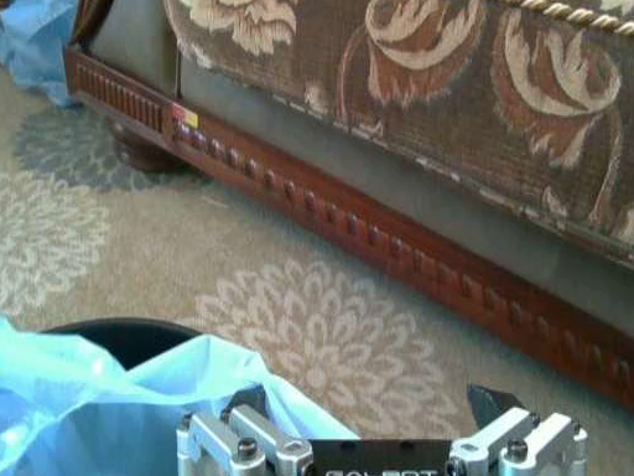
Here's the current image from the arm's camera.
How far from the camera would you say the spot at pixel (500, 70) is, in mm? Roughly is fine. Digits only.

441

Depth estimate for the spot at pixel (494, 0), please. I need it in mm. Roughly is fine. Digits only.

434

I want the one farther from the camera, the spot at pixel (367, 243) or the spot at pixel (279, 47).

spot at pixel (367, 243)

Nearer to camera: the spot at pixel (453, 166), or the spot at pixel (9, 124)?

spot at pixel (453, 166)

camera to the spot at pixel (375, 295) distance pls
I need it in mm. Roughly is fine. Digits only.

762

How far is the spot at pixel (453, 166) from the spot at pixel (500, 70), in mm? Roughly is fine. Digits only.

96

